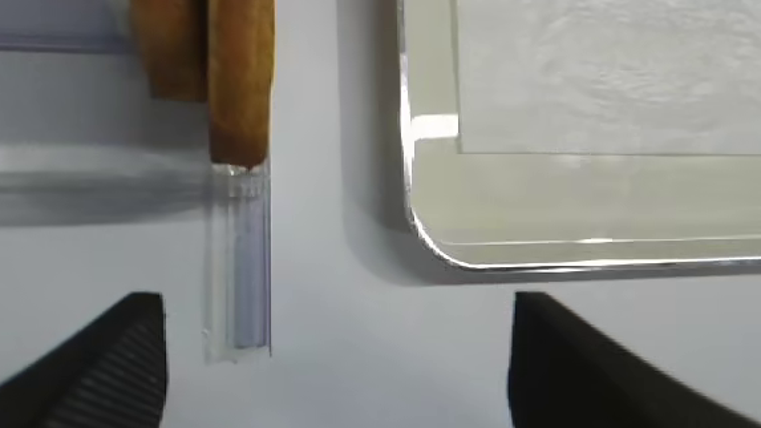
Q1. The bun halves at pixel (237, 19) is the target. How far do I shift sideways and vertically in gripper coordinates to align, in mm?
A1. It's 27mm left and 48mm up in the gripper's frame.

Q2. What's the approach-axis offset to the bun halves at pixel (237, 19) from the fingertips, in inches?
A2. 3in forward.

